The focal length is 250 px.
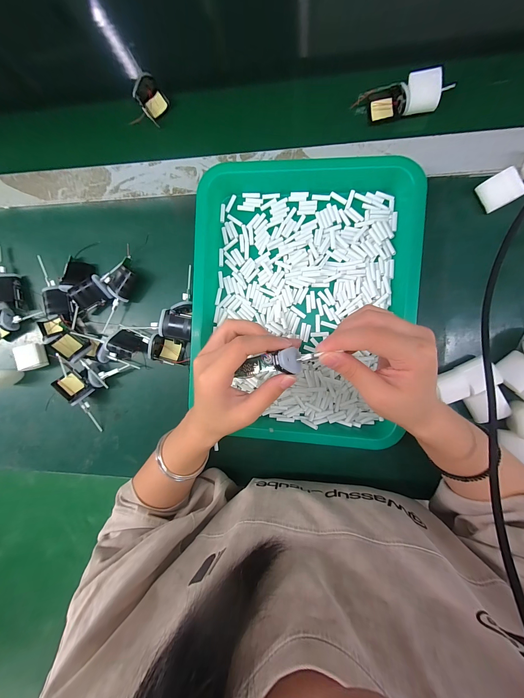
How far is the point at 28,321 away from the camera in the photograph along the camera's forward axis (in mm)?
377

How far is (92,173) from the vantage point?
361 mm

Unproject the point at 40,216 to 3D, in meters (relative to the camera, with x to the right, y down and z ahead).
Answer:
(-0.324, -0.194, 0.375)

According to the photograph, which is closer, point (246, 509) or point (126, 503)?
point (246, 509)

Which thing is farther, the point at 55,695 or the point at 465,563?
the point at 465,563

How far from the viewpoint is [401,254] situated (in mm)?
294

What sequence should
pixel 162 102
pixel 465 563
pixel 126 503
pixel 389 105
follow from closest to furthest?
pixel 465 563 < pixel 126 503 < pixel 389 105 < pixel 162 102

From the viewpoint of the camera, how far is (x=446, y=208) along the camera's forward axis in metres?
0.298

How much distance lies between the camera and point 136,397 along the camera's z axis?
1.181ft

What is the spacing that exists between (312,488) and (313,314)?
0.206 metres

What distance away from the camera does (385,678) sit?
0.448 feet

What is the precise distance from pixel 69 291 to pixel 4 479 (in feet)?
4.877

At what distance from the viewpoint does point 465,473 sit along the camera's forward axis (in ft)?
0.741

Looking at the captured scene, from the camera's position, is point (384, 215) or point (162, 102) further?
point (162, 102)

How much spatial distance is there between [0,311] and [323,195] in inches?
18.71

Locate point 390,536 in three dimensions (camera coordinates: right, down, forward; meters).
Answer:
(0.112, 0.163, 0.215)

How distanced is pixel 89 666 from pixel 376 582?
19.9cm

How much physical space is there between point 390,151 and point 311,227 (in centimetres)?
12.9

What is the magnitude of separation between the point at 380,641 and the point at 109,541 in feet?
0.817

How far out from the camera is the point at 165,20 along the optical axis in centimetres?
69.1

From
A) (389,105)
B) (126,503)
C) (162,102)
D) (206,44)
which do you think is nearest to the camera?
(126,503)

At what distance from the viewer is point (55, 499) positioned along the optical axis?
121.1 centimetres

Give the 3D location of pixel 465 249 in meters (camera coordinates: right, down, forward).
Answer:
(0.243, -0.119, 0.301)
